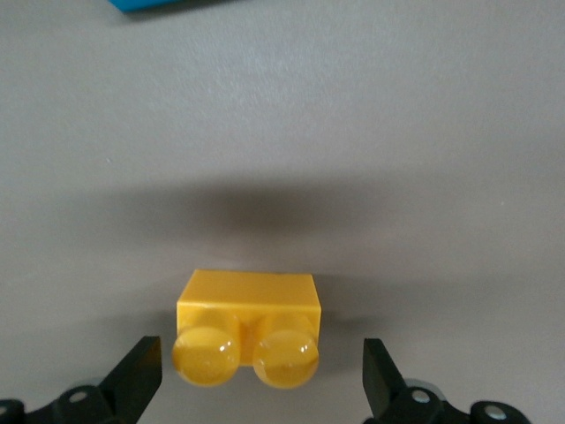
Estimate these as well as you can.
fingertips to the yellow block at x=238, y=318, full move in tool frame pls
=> You'd move 1.0 centimeters to the left, 1.8 centimeters up and 1.1 centimeters back.
